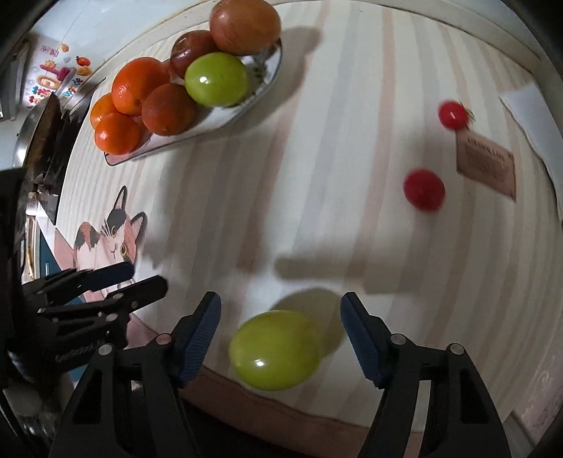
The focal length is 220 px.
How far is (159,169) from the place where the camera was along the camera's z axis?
209mm

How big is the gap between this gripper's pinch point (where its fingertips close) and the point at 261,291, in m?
0.040

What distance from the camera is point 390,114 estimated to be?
14.0 cm

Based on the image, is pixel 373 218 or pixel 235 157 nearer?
pixel 373 218

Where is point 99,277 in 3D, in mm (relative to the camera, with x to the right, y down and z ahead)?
(-165, 34, 146)

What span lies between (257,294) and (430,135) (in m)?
0.191

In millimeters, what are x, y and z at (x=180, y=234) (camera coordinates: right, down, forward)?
(-96, -5, 194)

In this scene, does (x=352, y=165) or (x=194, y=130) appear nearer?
(x=352, y=165)

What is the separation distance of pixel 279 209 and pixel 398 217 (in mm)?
88

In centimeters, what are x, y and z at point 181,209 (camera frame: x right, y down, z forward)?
(-9.6, -2.9, 19.4)

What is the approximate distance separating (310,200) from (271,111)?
9.1 centimetres

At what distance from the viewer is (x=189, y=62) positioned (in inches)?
5.73

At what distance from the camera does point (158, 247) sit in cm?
20.3

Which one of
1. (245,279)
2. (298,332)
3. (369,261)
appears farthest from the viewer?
(245,279)

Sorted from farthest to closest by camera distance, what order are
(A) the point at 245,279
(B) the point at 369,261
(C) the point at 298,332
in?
(A) the point at 245,279, (B) the point at 369,261, (C) the point at 298,332

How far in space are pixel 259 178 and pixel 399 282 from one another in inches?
5.25

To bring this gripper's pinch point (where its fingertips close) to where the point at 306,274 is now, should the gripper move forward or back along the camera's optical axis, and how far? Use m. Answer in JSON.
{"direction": "forward", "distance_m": 0.027}

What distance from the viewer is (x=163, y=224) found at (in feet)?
0.662

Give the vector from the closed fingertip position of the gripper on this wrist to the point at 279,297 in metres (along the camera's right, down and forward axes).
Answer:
(-0.002, 0.007, 0.033)

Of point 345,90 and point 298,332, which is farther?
point 345,90

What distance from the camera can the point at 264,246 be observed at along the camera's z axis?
0.167 meters

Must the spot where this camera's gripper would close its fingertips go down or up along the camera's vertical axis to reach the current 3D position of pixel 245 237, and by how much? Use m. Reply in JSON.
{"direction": "up", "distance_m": 0.038}

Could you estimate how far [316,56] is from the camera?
0.524 ft

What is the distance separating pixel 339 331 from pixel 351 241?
0.220 ft

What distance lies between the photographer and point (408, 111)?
0.135 m

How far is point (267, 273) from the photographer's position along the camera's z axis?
0.542ft

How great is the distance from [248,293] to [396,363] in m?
0.128
